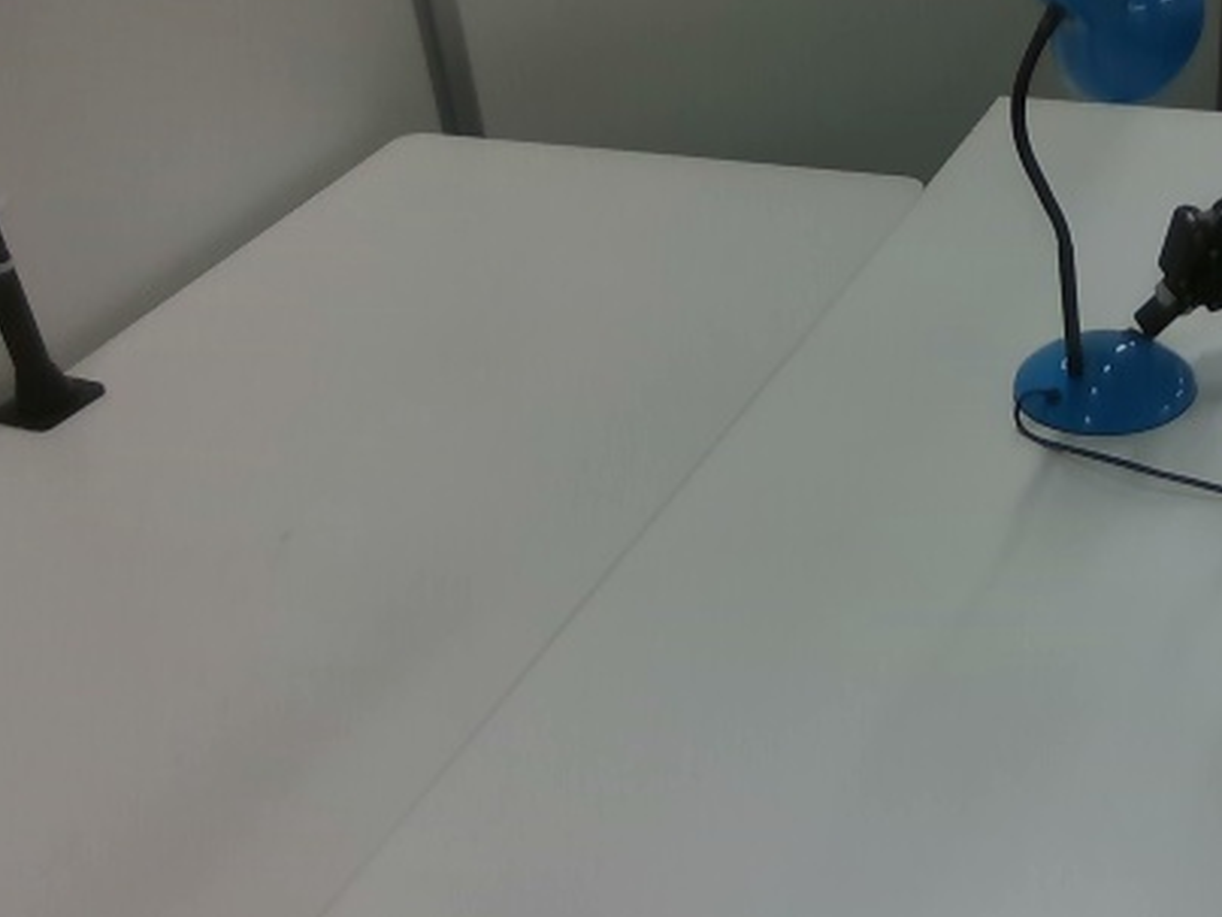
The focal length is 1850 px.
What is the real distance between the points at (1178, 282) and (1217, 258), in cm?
3.4
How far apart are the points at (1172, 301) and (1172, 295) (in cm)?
0.7
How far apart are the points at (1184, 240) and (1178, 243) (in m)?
0.009
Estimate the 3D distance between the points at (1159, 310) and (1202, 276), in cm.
4.4
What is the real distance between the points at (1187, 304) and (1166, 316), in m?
0.019
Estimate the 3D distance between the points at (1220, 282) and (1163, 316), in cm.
5.0
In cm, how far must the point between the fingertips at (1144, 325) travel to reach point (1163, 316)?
2.2
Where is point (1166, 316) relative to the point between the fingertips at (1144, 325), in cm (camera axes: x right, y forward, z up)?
1.4, -1.7, 0.4
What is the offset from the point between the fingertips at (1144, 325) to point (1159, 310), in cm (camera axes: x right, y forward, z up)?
0.9, -1.9, 0.9
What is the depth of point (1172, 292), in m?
1.408
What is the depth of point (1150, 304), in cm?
142.0
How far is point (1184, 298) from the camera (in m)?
1.409
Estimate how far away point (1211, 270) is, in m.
1.388
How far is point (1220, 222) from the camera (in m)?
1.362
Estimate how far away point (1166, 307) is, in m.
1.418
